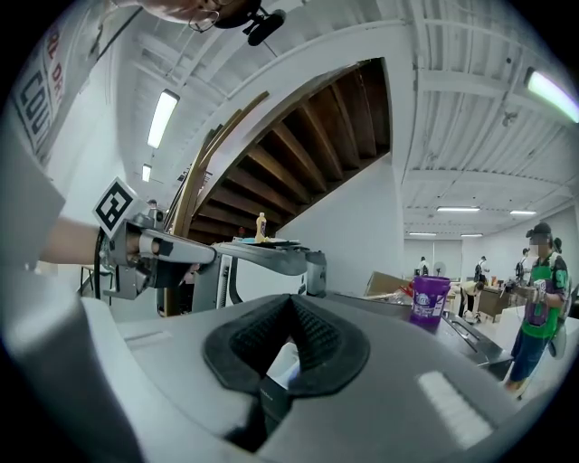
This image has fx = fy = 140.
Operator: how far the surface at <416, 188> from the surface at <192, 219>
Measure in m.
Robot: Somewhere around 3.94 m.
Operator: how far the surface at <350, 112> from the surface at <351, 191>
Measure in m.
Robot: Just about 0.96 m.
Operator: Range to the surface at <416, 188> (m)?
Robot: 2.28 m.
Operator: Depth of the surface at <350, 112> from the viewer (m)?
Robot: Looks like 1.02 m.
Operator: depth of the surface at <236, 201>
Measure in m.
Robot: That's 1.42 m.
Operator: Identify whichever of the surface at <192, 219> and the surface at <351, 191> lies farther from the camera.
Robot: The surface at <351, 191>, I'd say.
Operator: Looking at this photo, what's the depth of the surface at <329, 286> (m)?
Robot: 1.66 m or so.
Operator: i need the depth for the surface at <382, 190>
Measure in m.
Robot: Roughly 1.55 m.
